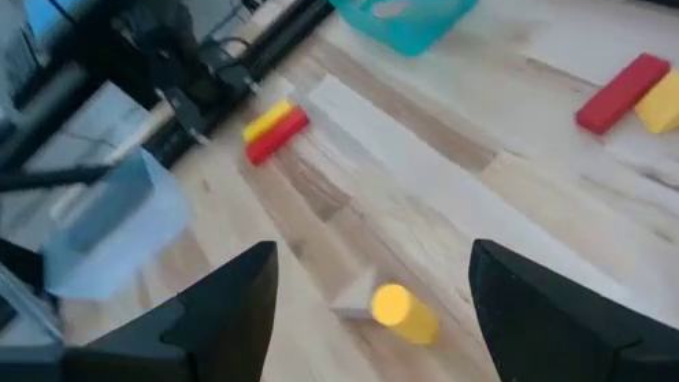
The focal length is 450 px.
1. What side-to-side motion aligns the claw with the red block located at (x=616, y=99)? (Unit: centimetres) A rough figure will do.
Probably 22 centimetres to the right.
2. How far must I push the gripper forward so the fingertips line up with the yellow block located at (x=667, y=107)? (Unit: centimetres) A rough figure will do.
24 centimetres more.
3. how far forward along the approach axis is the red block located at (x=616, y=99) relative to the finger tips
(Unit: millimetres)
About 263 millimetres.
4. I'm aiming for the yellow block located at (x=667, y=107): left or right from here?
Looks like right.
